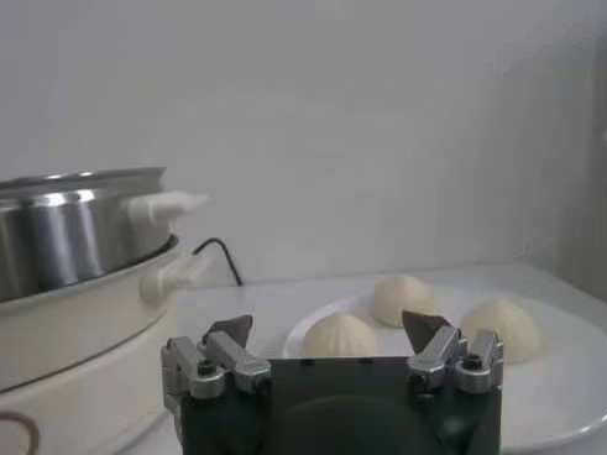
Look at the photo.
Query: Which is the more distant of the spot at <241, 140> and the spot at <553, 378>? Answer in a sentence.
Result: The spot at <241, 140> is more distant.
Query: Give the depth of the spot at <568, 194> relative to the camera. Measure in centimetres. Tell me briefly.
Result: About 70.0 cm.
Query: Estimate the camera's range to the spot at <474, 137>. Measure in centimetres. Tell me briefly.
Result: Estimated at 68.0 cm.
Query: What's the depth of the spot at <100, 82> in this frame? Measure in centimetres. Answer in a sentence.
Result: The depth is 67.0 cm.
